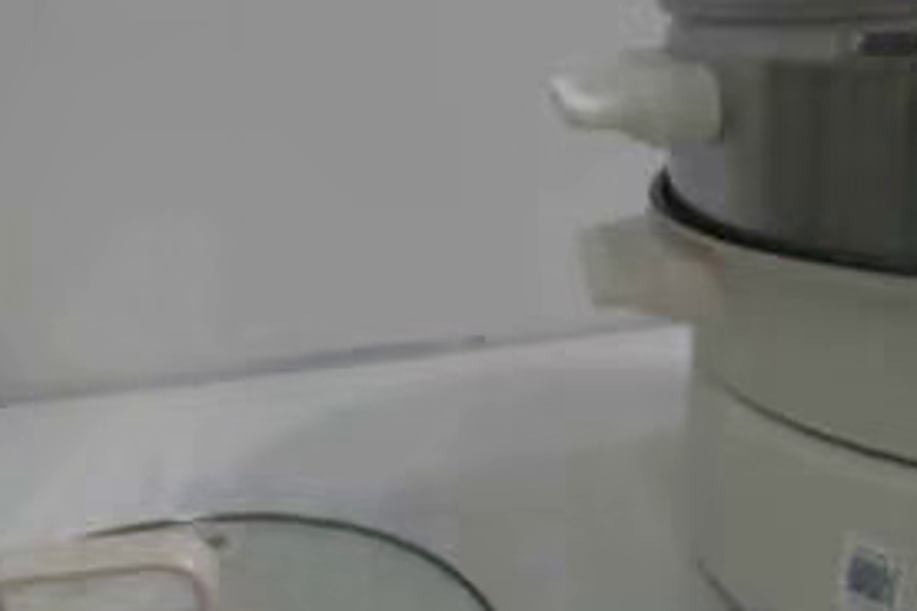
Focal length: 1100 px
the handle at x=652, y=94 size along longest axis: 52 millimetres
